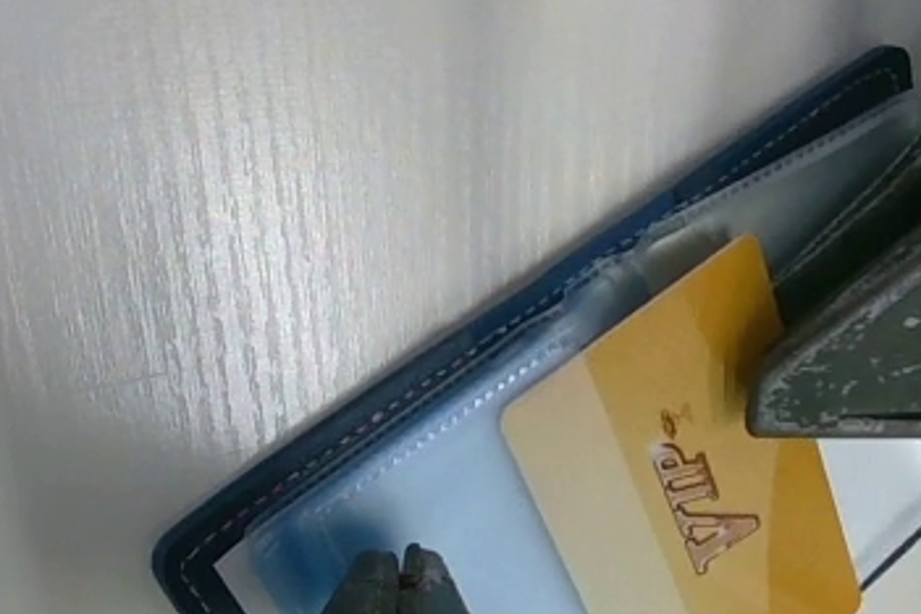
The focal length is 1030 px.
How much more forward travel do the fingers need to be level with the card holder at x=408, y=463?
1.4 centimetres

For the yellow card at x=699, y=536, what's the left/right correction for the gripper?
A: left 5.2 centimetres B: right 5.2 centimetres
B: right 5.2 centimetres

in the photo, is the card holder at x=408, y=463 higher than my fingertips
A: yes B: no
A: yes

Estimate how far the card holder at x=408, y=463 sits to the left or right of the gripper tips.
right 0.1 centimetres

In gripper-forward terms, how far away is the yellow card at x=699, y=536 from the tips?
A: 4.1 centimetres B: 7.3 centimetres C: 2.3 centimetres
C: 2.3 centimetres

